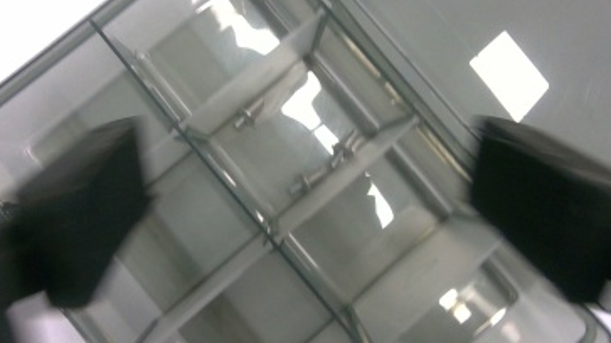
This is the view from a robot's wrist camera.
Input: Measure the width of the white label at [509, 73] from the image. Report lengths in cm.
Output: Approx. 2.3 centimetres.
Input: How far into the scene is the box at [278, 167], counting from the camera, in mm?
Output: Approx. 161 millimetres.
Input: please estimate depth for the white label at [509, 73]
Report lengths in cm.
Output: Approx. 16.5 centimetres.
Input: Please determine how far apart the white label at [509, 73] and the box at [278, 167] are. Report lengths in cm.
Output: Approx. 11.3 centimetres.
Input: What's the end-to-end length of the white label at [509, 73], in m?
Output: Approx. 0.034 metres.
